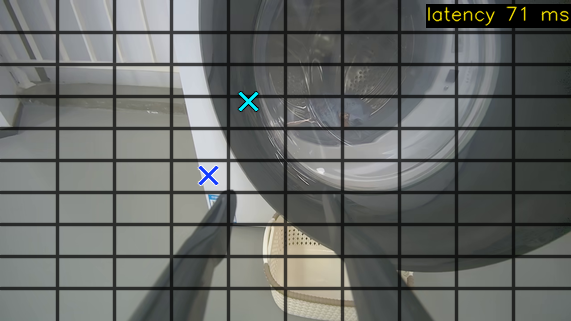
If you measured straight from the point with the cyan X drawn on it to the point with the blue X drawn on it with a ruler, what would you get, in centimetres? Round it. Around 23 cm.
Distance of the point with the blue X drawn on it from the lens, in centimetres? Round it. Around 51 cm.
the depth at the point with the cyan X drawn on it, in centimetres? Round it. Around 38 cm.
